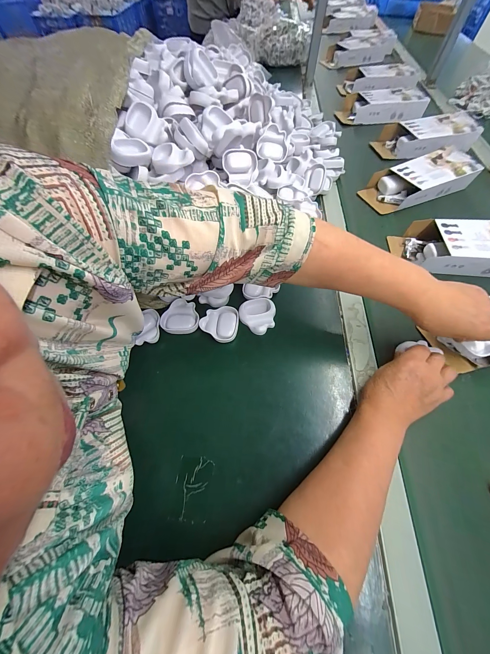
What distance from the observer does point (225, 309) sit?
0.412 metres

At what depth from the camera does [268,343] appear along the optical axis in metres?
0.396

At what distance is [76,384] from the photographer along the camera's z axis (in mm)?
223

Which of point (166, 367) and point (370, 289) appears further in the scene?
point (166, 367)

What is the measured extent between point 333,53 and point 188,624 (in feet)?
5.123

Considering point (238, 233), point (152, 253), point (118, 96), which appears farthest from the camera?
point (118, 96)

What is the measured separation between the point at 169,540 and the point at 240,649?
13.9 centimetres

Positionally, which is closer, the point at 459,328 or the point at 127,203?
the point at 127,203

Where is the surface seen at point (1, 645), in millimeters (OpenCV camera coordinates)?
(-112, 146, 110)

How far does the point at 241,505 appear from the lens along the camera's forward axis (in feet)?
0.944

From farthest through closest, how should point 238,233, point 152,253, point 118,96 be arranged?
point 118,96 > point 238,233 > point 152,253

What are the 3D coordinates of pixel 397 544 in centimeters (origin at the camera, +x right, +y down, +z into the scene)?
(17.0, 24.3, 26.7)

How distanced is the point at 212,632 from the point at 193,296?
37.5 cm

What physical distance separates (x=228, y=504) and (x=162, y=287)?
272mm

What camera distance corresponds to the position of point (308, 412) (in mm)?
338

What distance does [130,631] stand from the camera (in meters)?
0.148

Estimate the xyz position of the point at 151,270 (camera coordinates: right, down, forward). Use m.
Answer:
(-0.091, -0.055, 0.233)

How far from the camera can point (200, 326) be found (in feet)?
1.298

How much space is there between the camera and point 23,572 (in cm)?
13.8

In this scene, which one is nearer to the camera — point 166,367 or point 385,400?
point 385,400

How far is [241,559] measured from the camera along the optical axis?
225 millimetres

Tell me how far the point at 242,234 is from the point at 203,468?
0.949ft

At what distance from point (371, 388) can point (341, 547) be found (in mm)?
173
